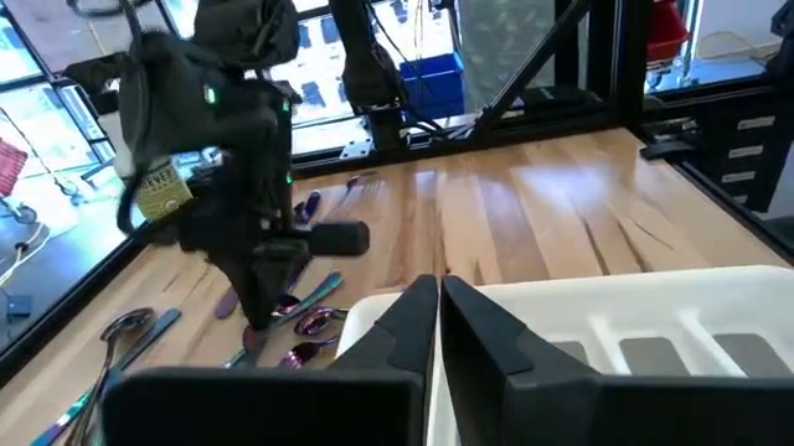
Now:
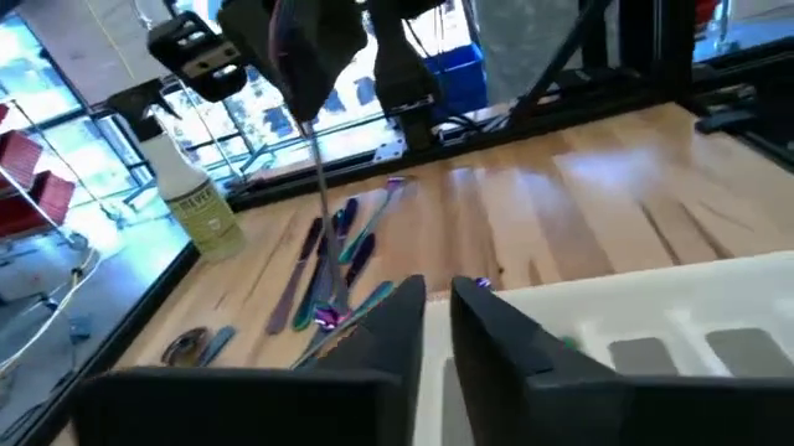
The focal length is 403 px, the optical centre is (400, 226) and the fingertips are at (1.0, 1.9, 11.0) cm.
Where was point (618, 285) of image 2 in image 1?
[552, 290]
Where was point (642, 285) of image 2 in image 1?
[572, 292]
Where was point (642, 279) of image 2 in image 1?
[573, 286]
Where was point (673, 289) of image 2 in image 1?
[598, 297]
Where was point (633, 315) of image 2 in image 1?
[560, 319]
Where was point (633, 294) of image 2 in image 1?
[561, 299]
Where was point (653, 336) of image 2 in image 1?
[577, 340]
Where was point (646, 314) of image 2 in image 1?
[570, 318]
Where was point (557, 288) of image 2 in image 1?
[498, 289]
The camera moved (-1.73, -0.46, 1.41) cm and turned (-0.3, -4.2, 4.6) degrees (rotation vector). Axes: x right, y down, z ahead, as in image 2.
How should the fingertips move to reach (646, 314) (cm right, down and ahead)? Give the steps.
Match in image 1: (570, 318)
Lens distortion: small
Without the rotation = (570, 318) rotated by (0.3, 4.2, -4.6) degrees = (613, 303)
Parallax in x = 613 - 646 = -33 px
Pixels from centre = 613 - 400 = 213 px
Depth = (focal length · move right - pixels from centre · move ahead) / parallax = (403 · (-1.73) - 213 · 1.41) / (-33) = (-697.19 - 300.33) / (-33) = -997.52 / (-33) = 30.2 cm
Right of the camera ≈ 18.7 cm
Down from the camera ≈ 6.6 cm
From the fingertips = (right, down, depth) - fingertips = (18.7, 6.6, 30.2) - (1.0, 1.9, 11.0) = (17.7, 4.7, 19.2) cm
Between the fingers? no
